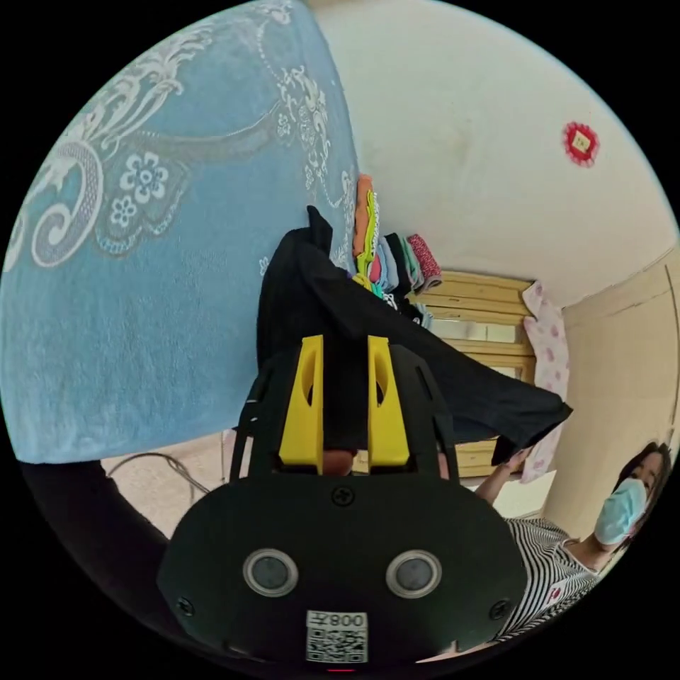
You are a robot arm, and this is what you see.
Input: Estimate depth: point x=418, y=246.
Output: 1.3 meters
